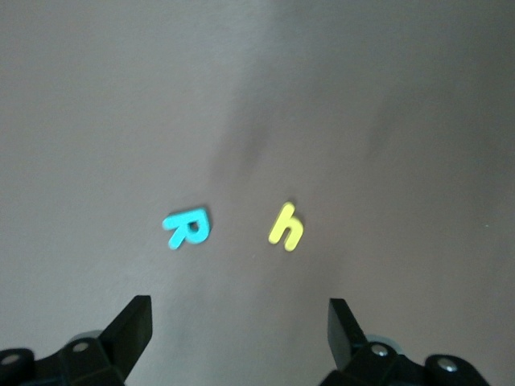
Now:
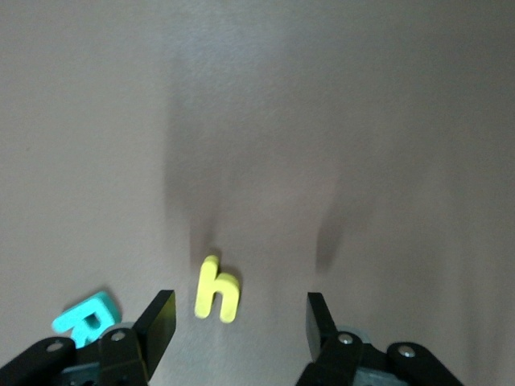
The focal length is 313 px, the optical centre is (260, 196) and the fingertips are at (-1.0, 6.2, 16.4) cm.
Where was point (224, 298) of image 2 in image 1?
[292, 233]
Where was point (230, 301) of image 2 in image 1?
[295, 236]
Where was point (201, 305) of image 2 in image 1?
[274, 234]
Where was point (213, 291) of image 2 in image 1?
[286, 226]
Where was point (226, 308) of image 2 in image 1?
[291, 240]
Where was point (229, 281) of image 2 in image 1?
[298, 223]
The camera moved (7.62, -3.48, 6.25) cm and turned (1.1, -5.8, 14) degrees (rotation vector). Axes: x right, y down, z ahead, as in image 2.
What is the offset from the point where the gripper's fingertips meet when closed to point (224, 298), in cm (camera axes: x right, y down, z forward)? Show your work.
Same point in image 1: (292, 233)
Lens distortion: small
Corrected for the turn = (292, 233) rotated by (-1.1, 5.8, -14) degrees = (333, 227)
Shift in x = 333 - 224 = 109 px
Pixels from centre = 333 - 260 = 73 px
Depth = (focal length * move right - pixels from centre * move ahead) / shift = (313 * 7.62 - 73 * 6.25) / 109 = (2385.06 - 456.25) / 109 = 1928.81 / 109 = 17.7 cm
Right of the camera = (x - centre x) * depth / focal length = (224 - 260) * 17.7 / 313 = -2.0 cm
Down from the camera = (y - centre y) * depth / focal length = (298 - 196) * 17.7 / 313 = 5.8 cm
From the fingertips = (right, down, depth) - fingertips = (-2.0, 5.8, 17.7) - (-1.0, 6.2, 16.4) = (-1.0, -0.4, 1.3) cm
Is that point where the fingertips would close? maybe
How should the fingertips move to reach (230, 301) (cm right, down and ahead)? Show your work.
Same point in image 1: (295, 236)
Lens distortion: small
Corrected for the turn = (295, 236) rotated by (-1.1, 5.8, -14) degrees = (337, 229)
Shift in x = 337 - 230 = 107 px
Pixels from centre = 337 - 260 = 77 px
Depth = (focal length * move right - pixels from centre * move ahead) / shift = (313 * 7.62 - 77 * 6.25) / 107 = (2385.06 - 481.25) / 107 = 1903.81 / 107 = 17.8 cm
Right of the camera = (x - centre x) * depth / focal length = (230 - 260) * 17.8 / 313 = -1.7 cm
Down from the camera = (y - centre y) * depth / focal length = (301 - 196) * 17.8 / 313 = 6.0 cm
From the fingertips = (right, down, depth) - fingertips = (-1.7, 6.0, 17.8) - (-1.0, 6.2, 16.4) = (-0.7, -0.2, 1.4) cm
Is that point where the fingertips would close? maybe
